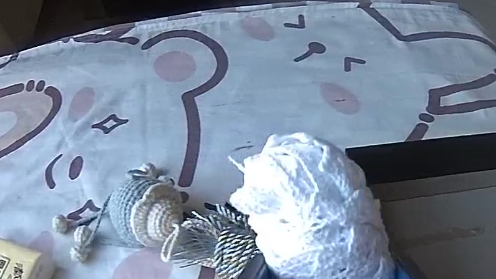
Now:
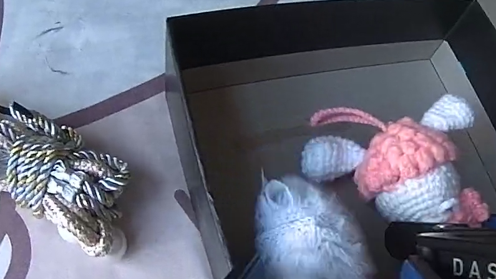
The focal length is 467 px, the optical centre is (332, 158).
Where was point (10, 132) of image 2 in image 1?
[218, 224]
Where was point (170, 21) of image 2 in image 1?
[346, 151]
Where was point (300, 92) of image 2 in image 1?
[443, 207]
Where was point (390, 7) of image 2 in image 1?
out of view
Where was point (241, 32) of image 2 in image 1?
[399, 161]
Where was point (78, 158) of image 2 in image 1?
hidden
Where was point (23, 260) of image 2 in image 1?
out of view
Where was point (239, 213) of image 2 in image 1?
out of view
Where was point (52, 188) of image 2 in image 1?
hidden
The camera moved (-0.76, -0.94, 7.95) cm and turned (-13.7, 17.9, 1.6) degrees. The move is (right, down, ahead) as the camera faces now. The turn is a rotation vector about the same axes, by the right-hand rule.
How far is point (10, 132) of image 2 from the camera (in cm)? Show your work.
In image 1: (218, 224)
Lens distortion: too large to triangulate
Estimated depth ≈ 19.3 cm
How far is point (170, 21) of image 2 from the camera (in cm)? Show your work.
In image 1: (346, 151)
Lens distortion: too large to triangulate
Estimated depth ≈ 20.5 cm
